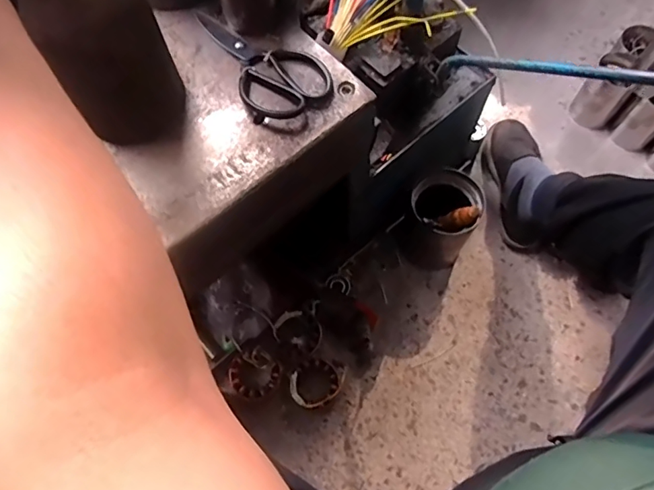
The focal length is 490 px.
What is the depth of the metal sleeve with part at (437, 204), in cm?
87.4
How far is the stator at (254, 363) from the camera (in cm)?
83.1
